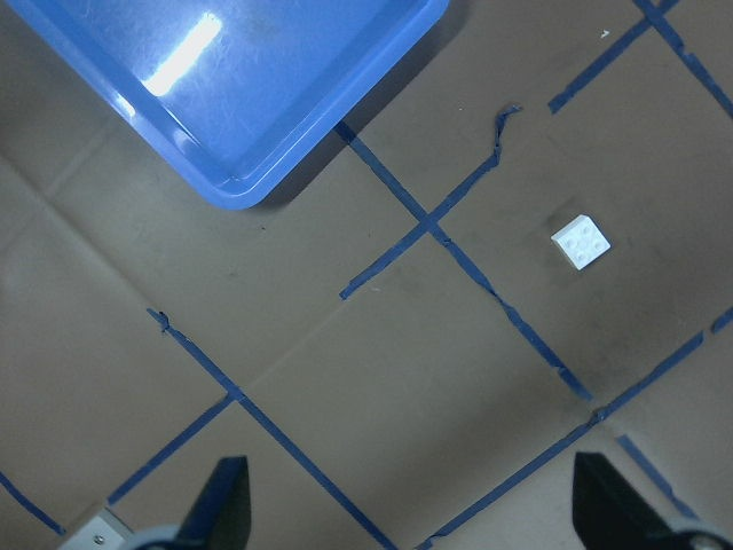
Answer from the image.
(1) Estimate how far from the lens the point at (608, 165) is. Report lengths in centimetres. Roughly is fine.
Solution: 44 centimetres
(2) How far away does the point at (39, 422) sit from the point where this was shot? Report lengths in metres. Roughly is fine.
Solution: 0.52 metres
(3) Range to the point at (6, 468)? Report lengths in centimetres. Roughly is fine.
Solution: 54 centimetres
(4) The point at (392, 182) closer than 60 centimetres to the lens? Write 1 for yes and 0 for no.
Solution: 1
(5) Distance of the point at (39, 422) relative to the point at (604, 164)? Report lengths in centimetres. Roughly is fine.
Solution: 58 centimetres
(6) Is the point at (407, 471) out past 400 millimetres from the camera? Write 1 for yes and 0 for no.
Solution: 1
